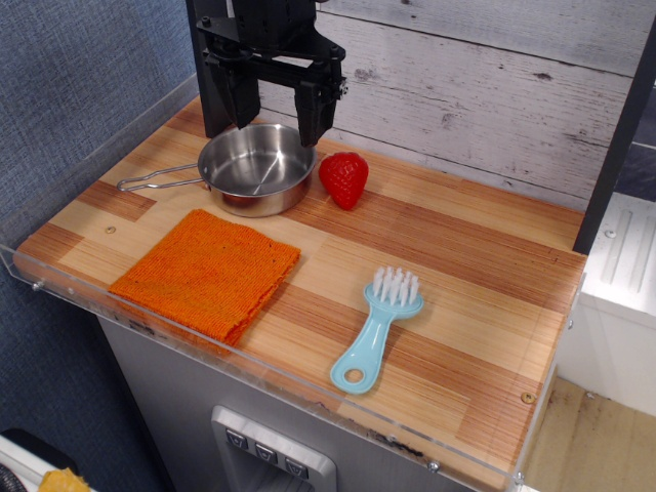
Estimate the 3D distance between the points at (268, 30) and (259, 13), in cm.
1.0
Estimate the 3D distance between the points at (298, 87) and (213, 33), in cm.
6.5
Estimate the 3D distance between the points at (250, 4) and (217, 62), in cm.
5.3
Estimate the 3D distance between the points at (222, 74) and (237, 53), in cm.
1.7
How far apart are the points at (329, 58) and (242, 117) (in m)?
0.09
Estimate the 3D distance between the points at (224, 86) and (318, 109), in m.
0.07
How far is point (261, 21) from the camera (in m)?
0.35
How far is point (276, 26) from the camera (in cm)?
34.9
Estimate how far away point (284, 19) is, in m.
0.35
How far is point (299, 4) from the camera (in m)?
0.36
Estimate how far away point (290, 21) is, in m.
0.36
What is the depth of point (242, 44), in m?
0.37
